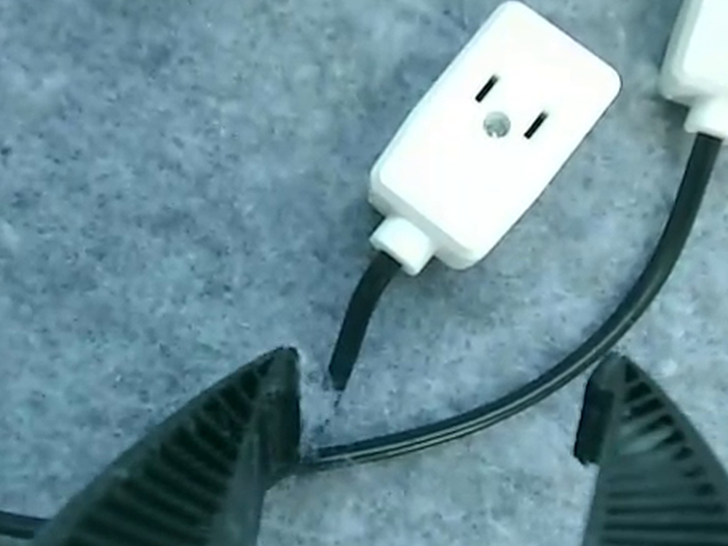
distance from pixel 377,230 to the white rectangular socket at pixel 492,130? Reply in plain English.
~1.2 inches
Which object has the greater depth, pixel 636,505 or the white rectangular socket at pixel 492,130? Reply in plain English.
That would be the white rectangular socket at pixel 492,130.
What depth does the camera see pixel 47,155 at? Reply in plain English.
Its depth is about 5.9 inches.
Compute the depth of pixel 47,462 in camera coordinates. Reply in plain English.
It's about 5.6 inches away.
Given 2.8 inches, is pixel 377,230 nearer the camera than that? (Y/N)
N
